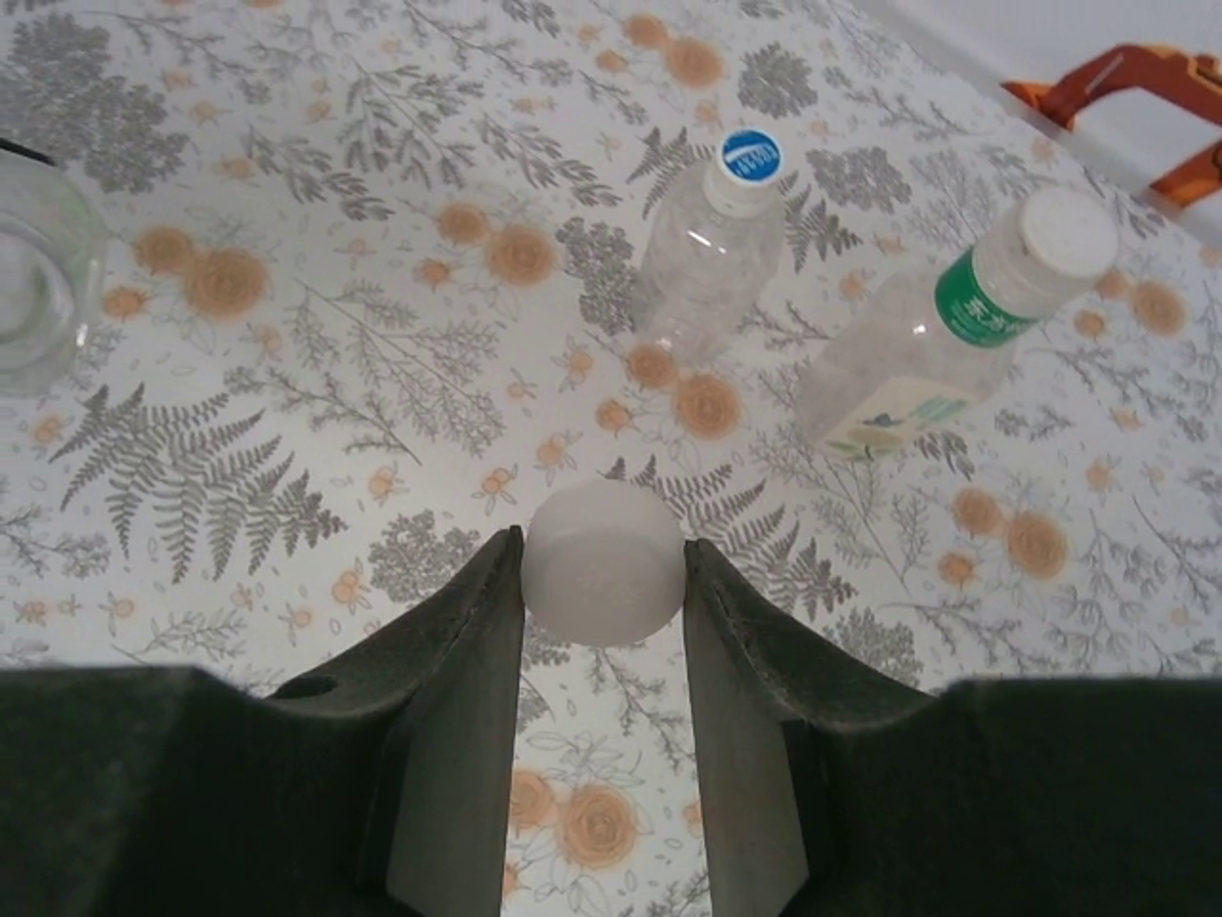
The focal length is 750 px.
If a laser pointer's dot moved from the green-banded bottle near x=917, y=344 to the white bottle cap near x=606, y=558 on a screen displaying this picture, would it travel right or left?
left
If a scanner read the photo column by column starting from the right, which would it reach first: the white bottle cap near x=606, y=558 or the green-banded bottle near x=917, y=344?
the green-banded bottle
